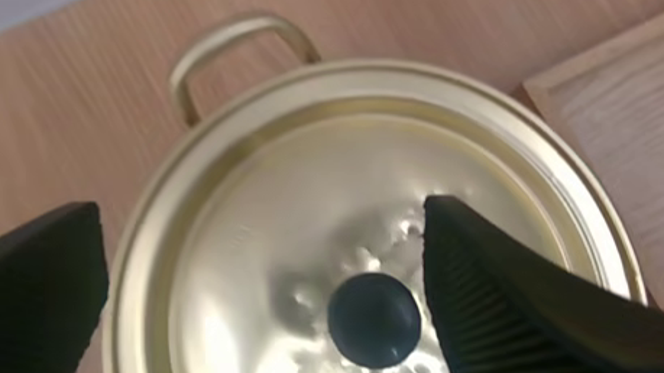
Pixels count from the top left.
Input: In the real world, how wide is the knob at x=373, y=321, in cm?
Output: About 2.6cm.
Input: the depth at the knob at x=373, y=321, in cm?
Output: About 15.4cm.
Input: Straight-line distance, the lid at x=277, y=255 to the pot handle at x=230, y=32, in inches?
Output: About 3.0in.
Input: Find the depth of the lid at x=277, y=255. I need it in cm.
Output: About 18.9cm.
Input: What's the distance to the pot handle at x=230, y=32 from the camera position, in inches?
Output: About 7.5in.
